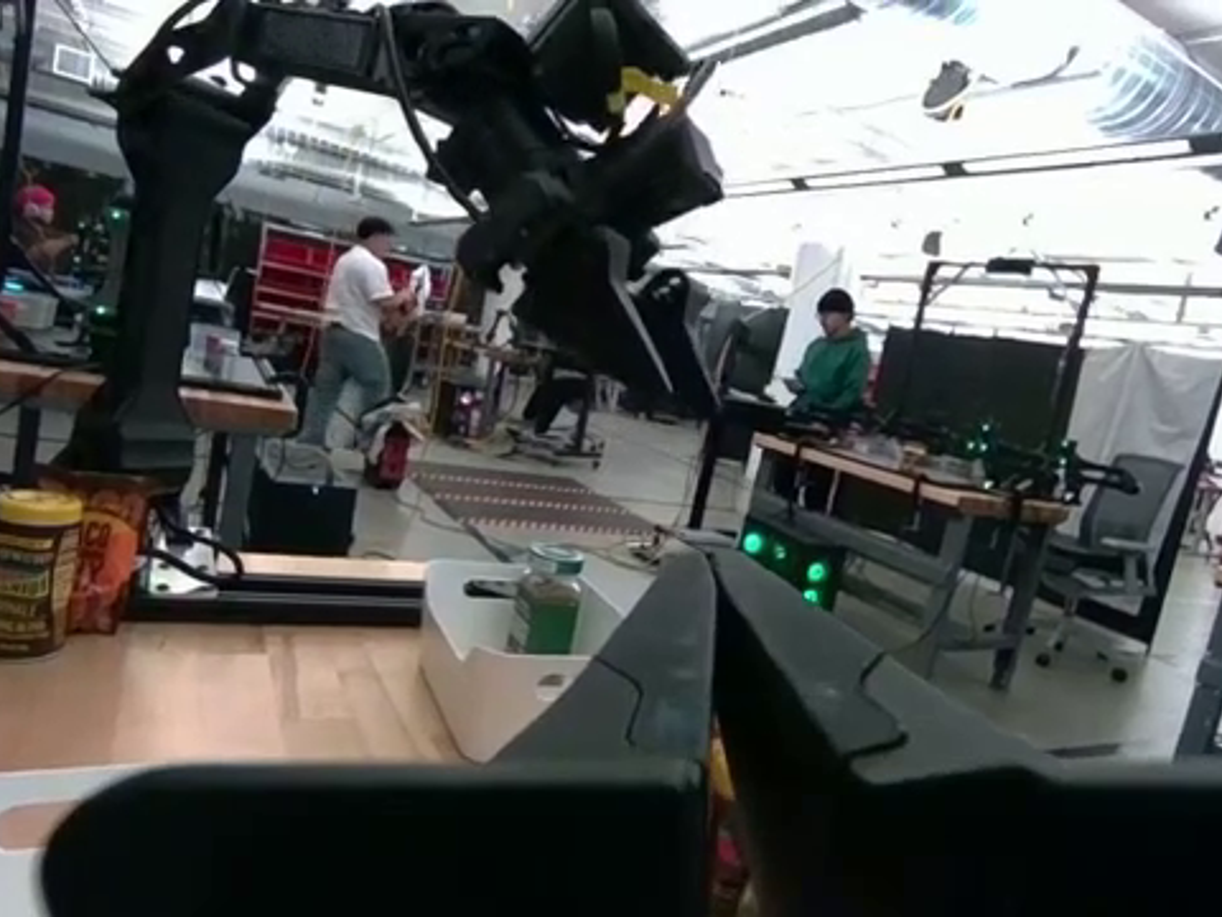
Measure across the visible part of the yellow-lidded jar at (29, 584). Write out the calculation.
Physical span ≈ 11.4 cm
Endpoints: (22, 659), (38, 492)
Apparent span = √((38 - 22)² + (659 - 492)²) = 168 px
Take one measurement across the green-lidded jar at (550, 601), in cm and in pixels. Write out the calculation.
Physical span ≈ 4.9 cm
Endpoints: (518, 595), (578, 607)
Apparent span = √((578 - 518)² + (607 - 595)²) = 61 px
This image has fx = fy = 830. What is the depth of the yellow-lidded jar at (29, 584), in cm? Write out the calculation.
Distance = focal length × physical span / apparent span = 830 × 11.4 / 168 = 56.3 cm
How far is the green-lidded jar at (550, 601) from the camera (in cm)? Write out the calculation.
Distance = focal length × physical span / apparent span = 830 × 4.9 / 61 = 66.7 cm
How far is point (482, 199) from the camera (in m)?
0.46
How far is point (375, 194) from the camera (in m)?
4.98
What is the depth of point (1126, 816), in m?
0.04
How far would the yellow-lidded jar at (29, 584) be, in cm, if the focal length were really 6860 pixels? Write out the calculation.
Distance = focal length × physical span / apparent span = 6860 × 11.4 / 168 = 465.5 cm
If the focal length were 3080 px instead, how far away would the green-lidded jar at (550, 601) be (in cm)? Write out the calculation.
Distance = focal length × physical span / apparent span = 3080 × 4.9 / 61 = 247.4 cm
